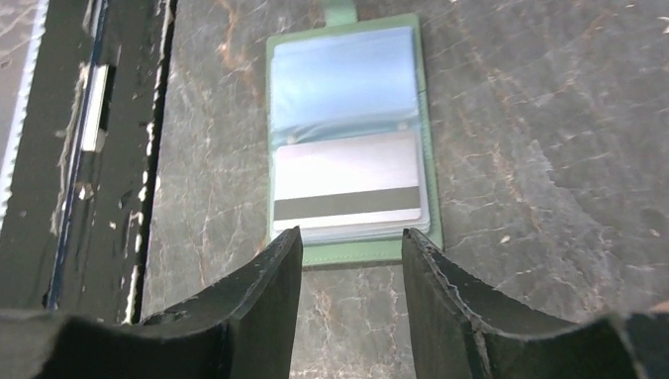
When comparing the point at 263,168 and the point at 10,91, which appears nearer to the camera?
the point at 263,168

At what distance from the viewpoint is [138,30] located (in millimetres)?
340

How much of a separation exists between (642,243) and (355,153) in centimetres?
16.1

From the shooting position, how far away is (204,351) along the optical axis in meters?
0.052

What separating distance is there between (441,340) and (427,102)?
0.687ft

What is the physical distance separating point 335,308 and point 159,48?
0.774 feet

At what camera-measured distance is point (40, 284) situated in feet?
0.971

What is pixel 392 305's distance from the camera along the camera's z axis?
238 mm

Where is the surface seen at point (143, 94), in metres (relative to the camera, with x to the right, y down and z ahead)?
(-0.140, -0.070, 0.322)

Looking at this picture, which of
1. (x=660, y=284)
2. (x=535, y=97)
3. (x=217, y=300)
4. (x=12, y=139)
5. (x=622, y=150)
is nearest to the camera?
(x=217, y=300)

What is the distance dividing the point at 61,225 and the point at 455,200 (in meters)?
0.267

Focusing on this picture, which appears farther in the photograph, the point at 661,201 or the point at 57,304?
the point at 57,304

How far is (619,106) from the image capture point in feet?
0.766

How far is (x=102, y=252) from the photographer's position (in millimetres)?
295

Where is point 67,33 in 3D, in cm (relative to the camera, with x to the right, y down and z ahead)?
(-21.5, -12.7, 35.4)

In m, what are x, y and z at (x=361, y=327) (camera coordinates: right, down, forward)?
(0.016, 0.077, 0.239)

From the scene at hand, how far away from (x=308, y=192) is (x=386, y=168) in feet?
0.157

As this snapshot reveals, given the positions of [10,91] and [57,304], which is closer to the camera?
[57,304]

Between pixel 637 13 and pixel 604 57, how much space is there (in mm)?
36

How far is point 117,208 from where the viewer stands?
30.2cm

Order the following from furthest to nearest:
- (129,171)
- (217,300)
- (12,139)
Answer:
(12,139) → (129,171) → (217,300)

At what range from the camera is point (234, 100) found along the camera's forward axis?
30.1cm

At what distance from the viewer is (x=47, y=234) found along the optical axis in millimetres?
306
